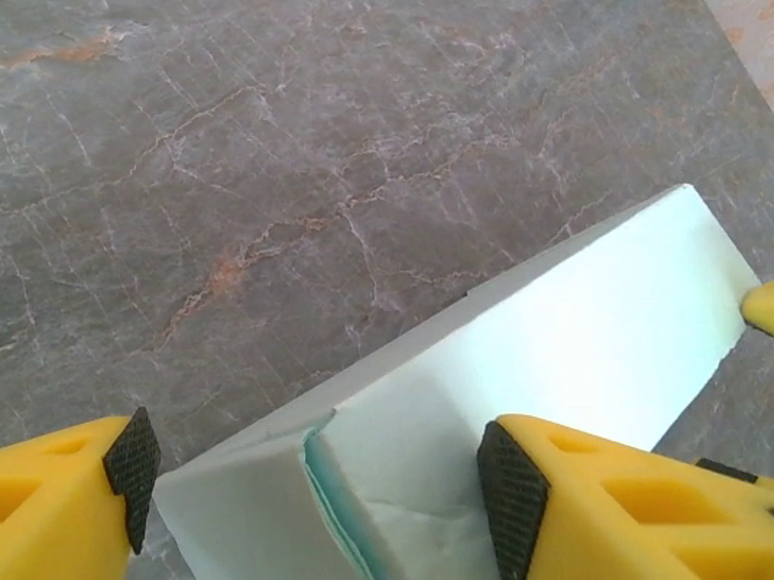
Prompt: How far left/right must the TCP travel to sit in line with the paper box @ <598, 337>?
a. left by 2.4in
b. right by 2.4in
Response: b. right by 2.4in

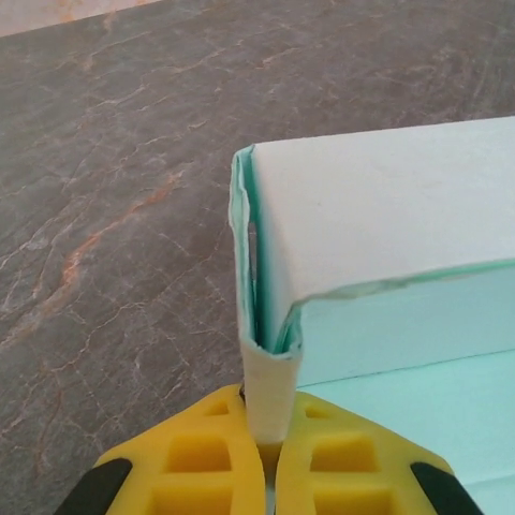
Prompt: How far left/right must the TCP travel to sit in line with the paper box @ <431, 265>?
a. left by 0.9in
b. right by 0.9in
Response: b. right by 0.9in

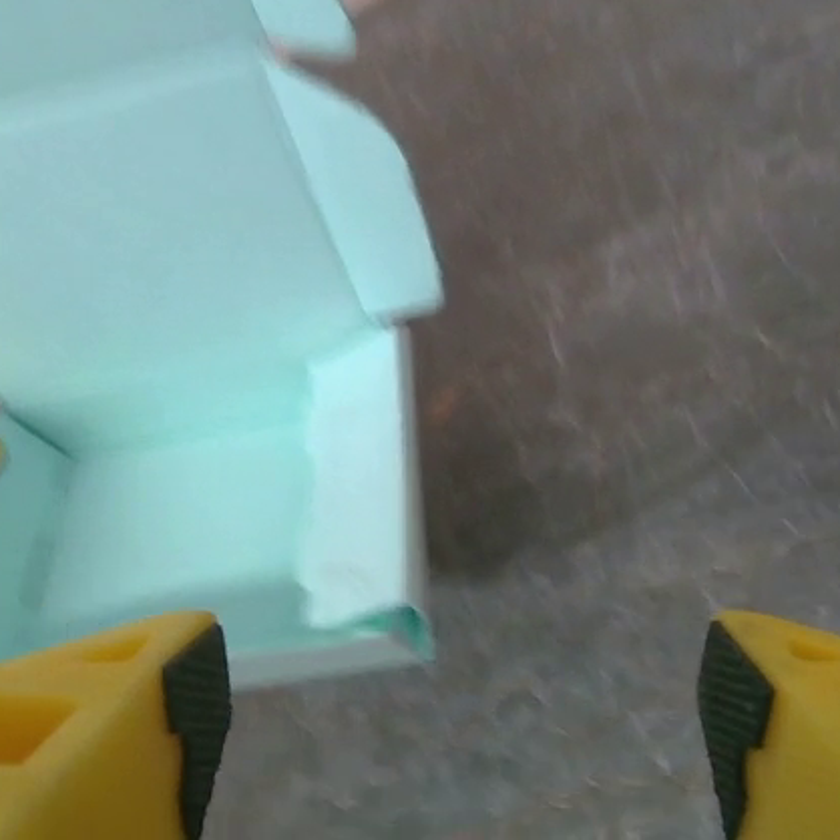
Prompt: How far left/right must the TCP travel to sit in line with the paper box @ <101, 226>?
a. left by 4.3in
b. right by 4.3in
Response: a. left by 4.3in

